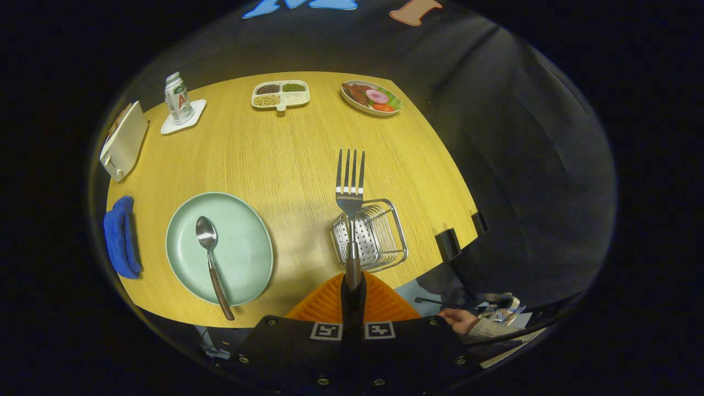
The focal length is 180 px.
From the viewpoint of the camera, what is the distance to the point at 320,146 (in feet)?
1.238

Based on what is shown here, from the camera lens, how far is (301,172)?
33.6cm

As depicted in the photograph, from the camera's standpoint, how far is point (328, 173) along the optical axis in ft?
1.167

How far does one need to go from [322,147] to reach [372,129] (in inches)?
6.78

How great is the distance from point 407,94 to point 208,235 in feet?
3.301

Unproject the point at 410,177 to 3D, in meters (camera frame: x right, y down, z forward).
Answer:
(0.133, -0.065, 0.425)

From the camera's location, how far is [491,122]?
52.3cm

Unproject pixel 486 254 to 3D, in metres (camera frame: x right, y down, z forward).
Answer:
(0.785, 0.379, 0.809)

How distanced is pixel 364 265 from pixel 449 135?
0.817 metres

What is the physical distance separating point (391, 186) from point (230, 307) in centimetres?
43.5

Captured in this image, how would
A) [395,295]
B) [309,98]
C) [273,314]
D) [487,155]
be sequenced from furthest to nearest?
1. [487,155]
2. [309,98]
3. [273,314]
4. [395,295]

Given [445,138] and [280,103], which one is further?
[445,138]

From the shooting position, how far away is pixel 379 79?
0.660m

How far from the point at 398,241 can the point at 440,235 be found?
11.0 centimetres

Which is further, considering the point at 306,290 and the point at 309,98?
the point at 309,98

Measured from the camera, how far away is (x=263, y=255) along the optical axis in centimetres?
23.3

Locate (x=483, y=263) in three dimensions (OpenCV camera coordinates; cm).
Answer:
(81.0, 46.6, 84.8)

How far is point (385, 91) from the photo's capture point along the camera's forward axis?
54.5cm

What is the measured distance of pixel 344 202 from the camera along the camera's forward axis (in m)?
0.149

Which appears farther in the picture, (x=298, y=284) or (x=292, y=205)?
(x=292, y=205)

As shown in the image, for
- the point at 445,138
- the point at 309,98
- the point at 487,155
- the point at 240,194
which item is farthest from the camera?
the point at 445,138

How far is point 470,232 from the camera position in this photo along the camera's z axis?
425 mm

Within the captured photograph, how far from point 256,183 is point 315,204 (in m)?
0.124
